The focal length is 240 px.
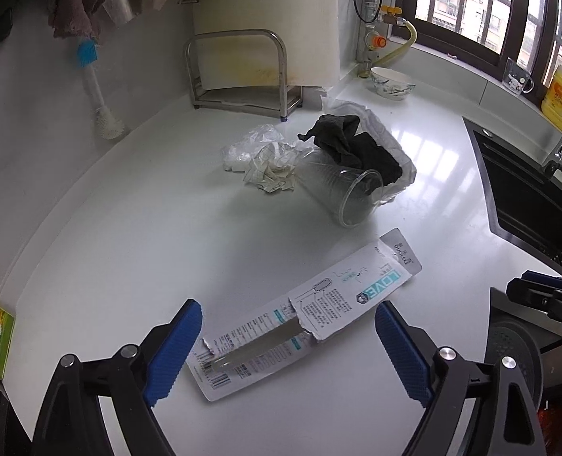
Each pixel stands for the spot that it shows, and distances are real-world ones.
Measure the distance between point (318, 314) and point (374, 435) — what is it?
120 millimetres

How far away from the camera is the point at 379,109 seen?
0.443m

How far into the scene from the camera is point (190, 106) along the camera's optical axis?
0.448 m

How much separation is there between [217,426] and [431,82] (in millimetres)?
834

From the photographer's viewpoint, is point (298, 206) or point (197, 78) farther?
point (197, 78)

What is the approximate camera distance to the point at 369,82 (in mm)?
552

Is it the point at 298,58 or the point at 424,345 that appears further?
the point at 298,58

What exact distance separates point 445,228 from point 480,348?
15.3cm

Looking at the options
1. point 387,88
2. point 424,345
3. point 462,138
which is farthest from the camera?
point 387,88

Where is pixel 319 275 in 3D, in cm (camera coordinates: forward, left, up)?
(20.6, -3.3, -4.1)

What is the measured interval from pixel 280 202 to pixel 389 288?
0.506 feet

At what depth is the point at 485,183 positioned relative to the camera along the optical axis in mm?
312

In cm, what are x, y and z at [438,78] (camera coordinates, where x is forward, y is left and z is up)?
(48.3, -43.9, 43.0)

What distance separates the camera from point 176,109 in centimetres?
41.8

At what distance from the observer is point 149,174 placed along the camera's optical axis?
1.067ft

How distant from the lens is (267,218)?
0.877 ft

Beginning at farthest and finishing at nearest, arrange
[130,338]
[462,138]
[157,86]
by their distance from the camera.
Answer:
[462,138]
[157,86]
[130,338]

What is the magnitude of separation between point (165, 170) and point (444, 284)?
1.292 feet

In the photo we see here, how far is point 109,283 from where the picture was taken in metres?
0.219

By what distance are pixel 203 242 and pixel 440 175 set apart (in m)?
0.352

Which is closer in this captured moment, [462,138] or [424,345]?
[424,345]

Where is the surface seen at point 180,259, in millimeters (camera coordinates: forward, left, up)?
(237, 105, -33)

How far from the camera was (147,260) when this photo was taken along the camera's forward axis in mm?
237
